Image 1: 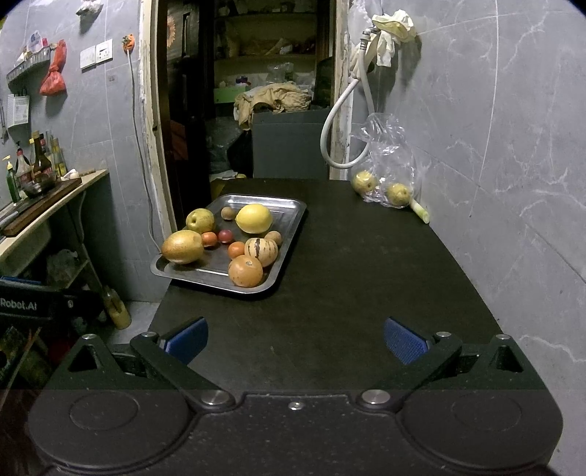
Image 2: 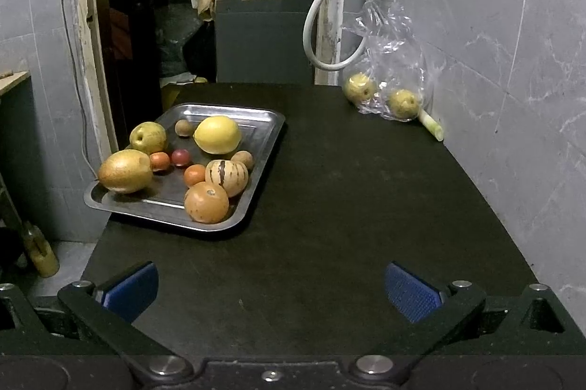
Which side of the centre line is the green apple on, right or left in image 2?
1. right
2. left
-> 2.
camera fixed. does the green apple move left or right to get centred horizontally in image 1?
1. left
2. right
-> 2.
